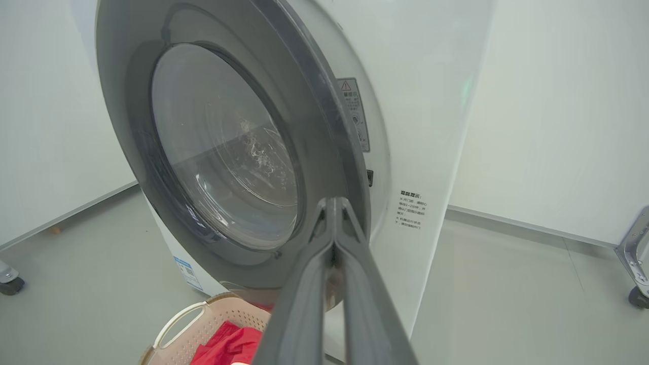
From the camera, how far is the point at (529,280)? Answer: 65.8 centimetres
Estimate depth: the point at (569,207). Answer: 67.2 centimetres
For this image, is the point at (60,42) less than 36 centimetres away from the camera? Answer: no
For the log: distance between the point at (44,183) and the point at (268,33)? Answer: 106.2 centimetres
Which one is less deep in the scene, the point at (44,183) or the point at (423,321)? Answer: the point at (423,321)
Distance of the point at (133,316) from the lens? Answer: 58.8 centimetres
